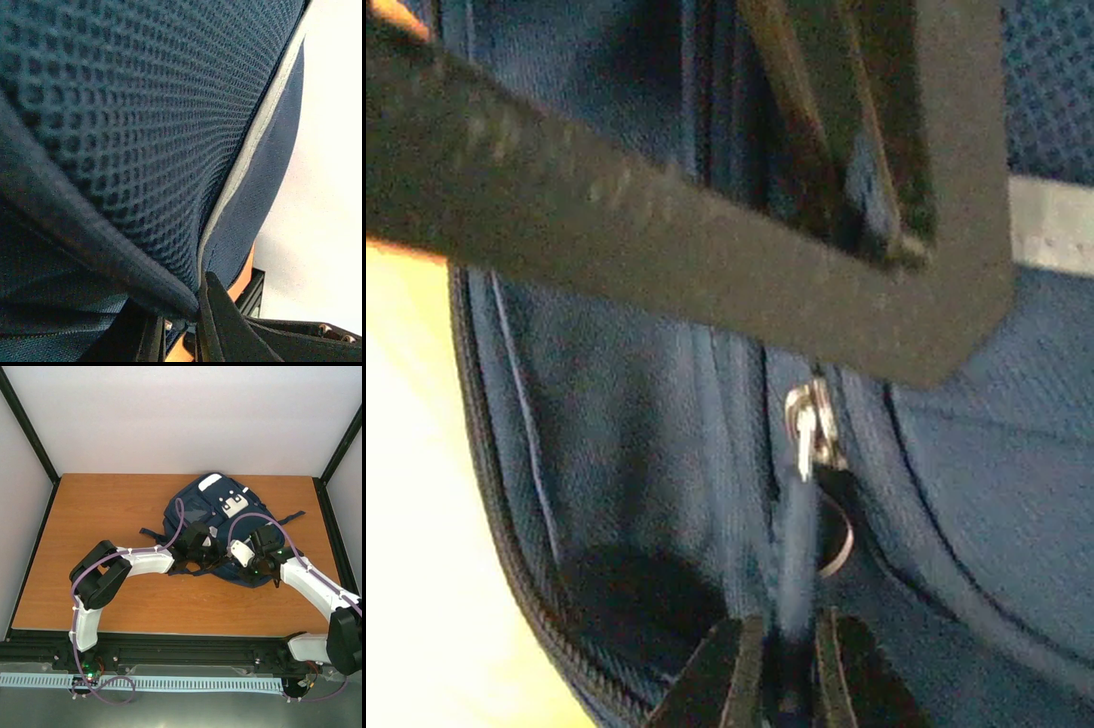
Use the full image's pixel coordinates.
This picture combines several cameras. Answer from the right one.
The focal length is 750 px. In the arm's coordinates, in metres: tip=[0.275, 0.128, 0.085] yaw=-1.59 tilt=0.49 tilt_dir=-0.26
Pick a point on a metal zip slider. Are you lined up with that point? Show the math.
Metal zip slider: pixel (817, 431)
Going straight down, the gripper lands at: (786, 656)
Gap right in the picture ≈ 0.004 m
Gap up in the picture ≈ 0.028 m
Picture right, in the arm's axes = (cos(yaw), sin(yaw)) = (cos(-1.59), sin(-1.59)) = (-0.019, -1.000)
Picture up, in the arm's axes = (-sin(yaw), cos(yaw)) = (1.000, -0.019)
Move = gap right × picture right + gap up × picture up = 0.004 × (-0.019, -1.000) + 0.028 × (1.000, -0.019) = (0.028, -0.005) m
Goal = tip + move = (0.275, 0.128) + (0.028, -0.005) = (0.303, 0.123) m
Length of the move = √(0.028² + (-0.005)²) = 0.028 m
Lined up (within 0.02 m)? 0.028 ≥ 0.02, so no
